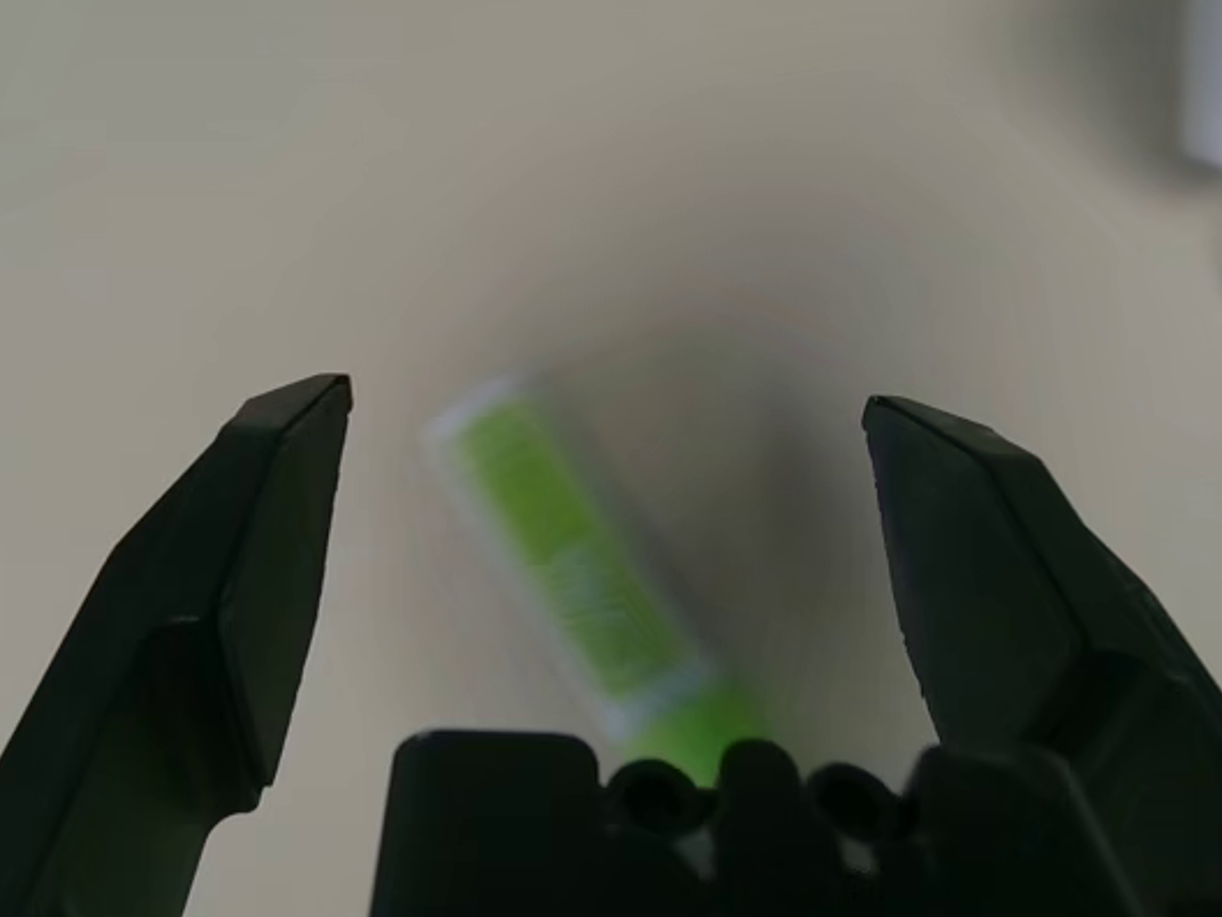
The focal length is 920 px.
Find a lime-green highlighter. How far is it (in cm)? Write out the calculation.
Location: (667, 702)
Endpoints: (545, 622), (638, 556)
Span in pixels = √((638 − 545)² + (622 − 556)²) = 114 px
Physical span ≈ 2.3 cm
Depth = focal length × physical span / span in pixels = 920 × 2.3 / 114 = 18.6 cm
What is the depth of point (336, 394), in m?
0.116
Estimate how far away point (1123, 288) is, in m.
0.167
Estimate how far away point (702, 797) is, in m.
0.062
